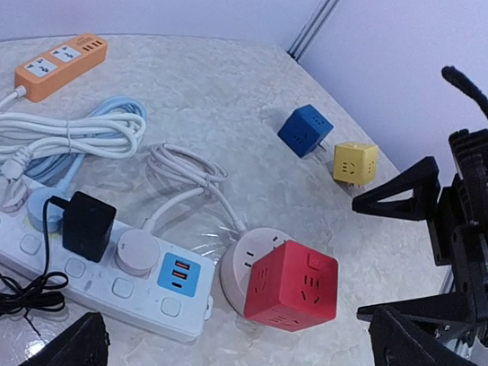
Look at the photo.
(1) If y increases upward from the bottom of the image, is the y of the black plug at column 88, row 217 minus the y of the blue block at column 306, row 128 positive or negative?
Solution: negative
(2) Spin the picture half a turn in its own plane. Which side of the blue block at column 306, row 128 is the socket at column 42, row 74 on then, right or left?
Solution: right
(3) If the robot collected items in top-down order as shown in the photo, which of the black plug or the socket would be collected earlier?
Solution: the socket
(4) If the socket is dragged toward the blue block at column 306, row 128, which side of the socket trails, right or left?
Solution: left
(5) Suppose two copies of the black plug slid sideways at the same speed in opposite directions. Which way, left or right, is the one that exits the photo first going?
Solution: left
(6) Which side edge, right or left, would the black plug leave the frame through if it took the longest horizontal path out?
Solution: right
